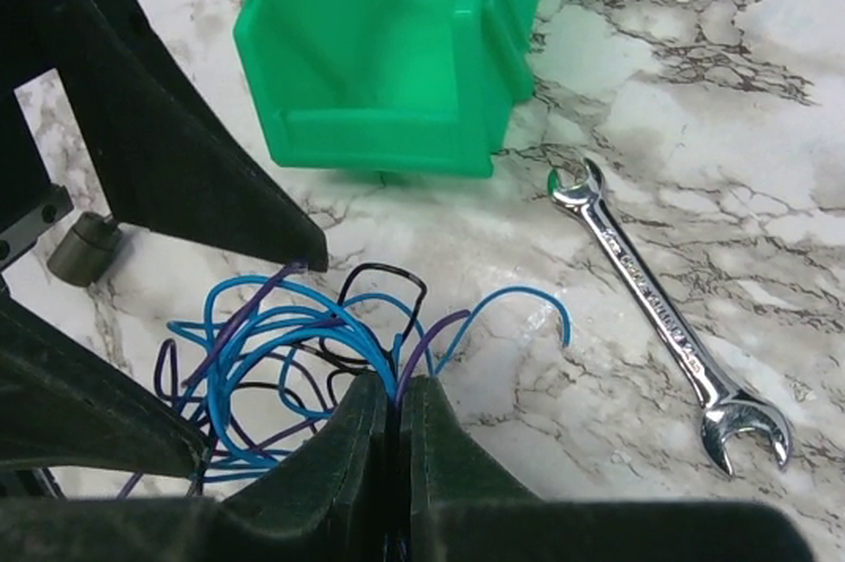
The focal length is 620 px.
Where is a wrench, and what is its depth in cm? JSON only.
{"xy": [732, 409], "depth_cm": 22.4}
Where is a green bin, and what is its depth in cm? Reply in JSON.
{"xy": [381, 37], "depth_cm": 34.6}
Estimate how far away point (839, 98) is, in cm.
24.4
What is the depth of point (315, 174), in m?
0.34
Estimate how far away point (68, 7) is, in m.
0.15
